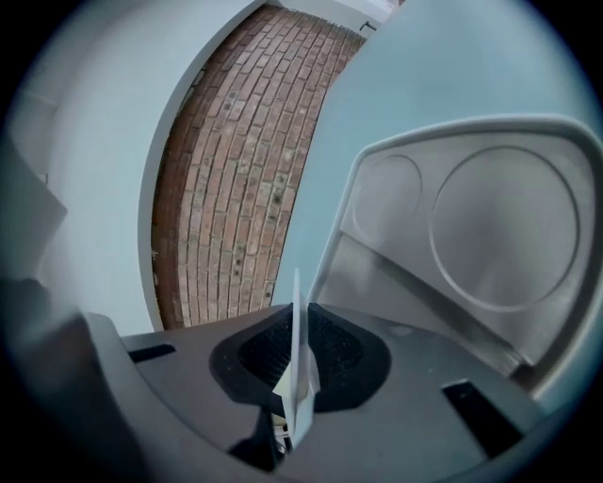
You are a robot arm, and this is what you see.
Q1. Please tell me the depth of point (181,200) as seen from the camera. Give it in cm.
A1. 56.7

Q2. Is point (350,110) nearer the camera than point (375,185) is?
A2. Nope.

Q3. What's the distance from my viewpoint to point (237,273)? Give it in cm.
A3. 72.0

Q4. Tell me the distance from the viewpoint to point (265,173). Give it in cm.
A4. 63.6

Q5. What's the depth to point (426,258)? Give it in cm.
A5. 8.2

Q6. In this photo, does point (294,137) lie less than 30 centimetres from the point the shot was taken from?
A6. Nope.

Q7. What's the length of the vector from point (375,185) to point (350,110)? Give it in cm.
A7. 32.3

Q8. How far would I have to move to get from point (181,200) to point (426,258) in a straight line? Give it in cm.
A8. 86.6

